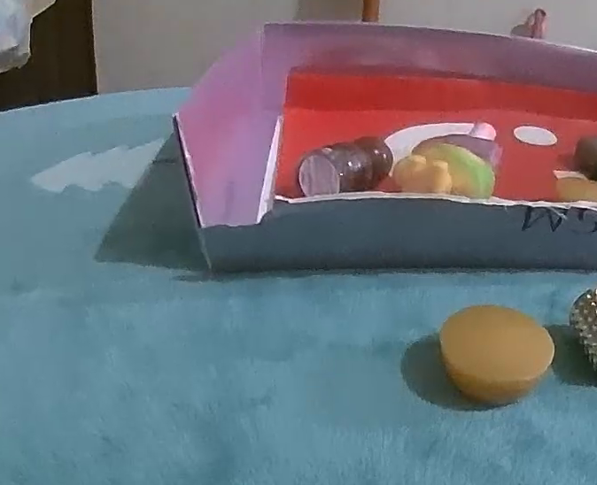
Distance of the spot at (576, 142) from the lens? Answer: Its depth is about 364 millimeters.
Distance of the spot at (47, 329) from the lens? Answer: Its depth is about 210 millimeters.
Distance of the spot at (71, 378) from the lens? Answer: Its depth is about 185 millimeters.
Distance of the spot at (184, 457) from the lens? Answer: Its depth is about 153 millimeters.
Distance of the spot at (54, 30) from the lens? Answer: Its depth is about 1104 millimeters.
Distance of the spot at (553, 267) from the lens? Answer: Its depth is about 227 millimeters.
